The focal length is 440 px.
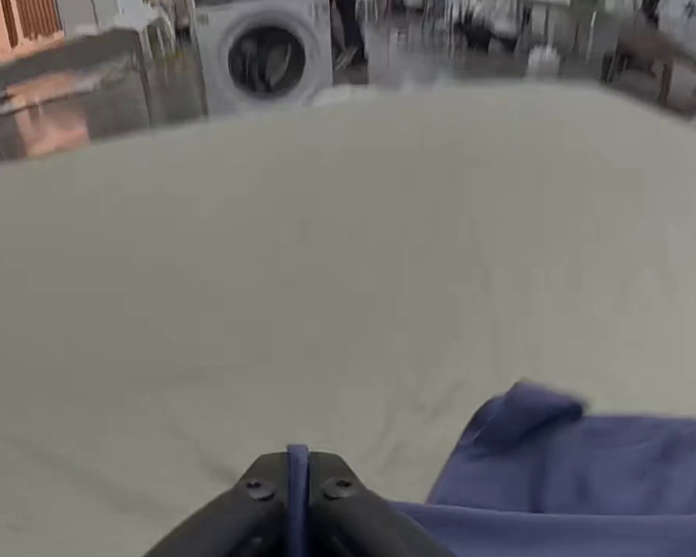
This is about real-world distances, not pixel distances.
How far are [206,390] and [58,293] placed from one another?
21.4 centimetres

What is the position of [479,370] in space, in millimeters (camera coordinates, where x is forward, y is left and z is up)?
(322, -101, -70)

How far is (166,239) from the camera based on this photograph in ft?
1.483

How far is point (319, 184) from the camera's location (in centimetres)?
55.1

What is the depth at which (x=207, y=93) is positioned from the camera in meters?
1.729

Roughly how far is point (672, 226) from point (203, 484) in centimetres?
61.5

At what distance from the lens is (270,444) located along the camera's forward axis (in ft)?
0.888

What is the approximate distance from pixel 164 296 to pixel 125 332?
54 mm

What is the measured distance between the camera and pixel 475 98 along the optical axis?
0.868 m

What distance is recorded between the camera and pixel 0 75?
3.955 feet

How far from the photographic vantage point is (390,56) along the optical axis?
4.075 meters

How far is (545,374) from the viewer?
316 millimetres

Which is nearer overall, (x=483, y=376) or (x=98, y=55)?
(x=483, y=376)

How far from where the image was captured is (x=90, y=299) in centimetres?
37.2

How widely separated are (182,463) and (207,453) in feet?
0.060

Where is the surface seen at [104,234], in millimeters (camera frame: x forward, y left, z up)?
(463, 288, 52)

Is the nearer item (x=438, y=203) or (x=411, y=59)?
(x=438, y=203)

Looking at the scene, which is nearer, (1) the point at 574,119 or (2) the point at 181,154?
(2) the point at 181,154

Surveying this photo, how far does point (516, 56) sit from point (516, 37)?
23.5cm

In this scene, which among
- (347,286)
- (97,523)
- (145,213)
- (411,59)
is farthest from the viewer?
(411,59)

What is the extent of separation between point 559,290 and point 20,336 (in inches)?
20.21

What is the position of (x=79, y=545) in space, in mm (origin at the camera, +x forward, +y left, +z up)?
(199, 158, -166)

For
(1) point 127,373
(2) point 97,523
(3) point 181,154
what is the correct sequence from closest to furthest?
(2) point 97,523 < (1) point 127,373 < (3) point 181,154
